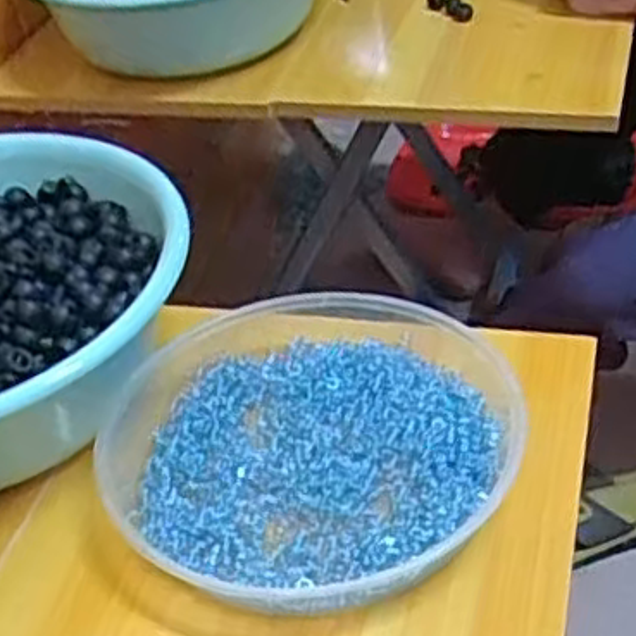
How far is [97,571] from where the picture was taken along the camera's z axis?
1.745 feet

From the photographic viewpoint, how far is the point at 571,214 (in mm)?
1548

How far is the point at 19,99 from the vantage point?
1.004 m

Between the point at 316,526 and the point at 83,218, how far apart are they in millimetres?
265

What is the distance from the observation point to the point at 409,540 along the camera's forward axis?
1.673ft

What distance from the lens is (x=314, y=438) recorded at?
57.7cm

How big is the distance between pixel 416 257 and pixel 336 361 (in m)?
0.844

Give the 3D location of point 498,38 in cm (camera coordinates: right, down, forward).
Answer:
(16.5, -24.9, 97.6)

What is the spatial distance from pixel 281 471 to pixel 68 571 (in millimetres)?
126

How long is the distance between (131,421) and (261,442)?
0.082 m

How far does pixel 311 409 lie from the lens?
59.5 cm

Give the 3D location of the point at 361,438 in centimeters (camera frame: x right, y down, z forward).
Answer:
(2.4, 6.8, 57.1)

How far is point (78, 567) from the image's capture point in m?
0.536

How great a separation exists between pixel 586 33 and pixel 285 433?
56.4cm

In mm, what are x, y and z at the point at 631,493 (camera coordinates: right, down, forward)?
(344, 193, 1108)

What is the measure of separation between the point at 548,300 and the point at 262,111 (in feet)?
1.008

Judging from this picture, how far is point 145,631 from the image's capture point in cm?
50.7

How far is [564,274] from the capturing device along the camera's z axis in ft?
3.070
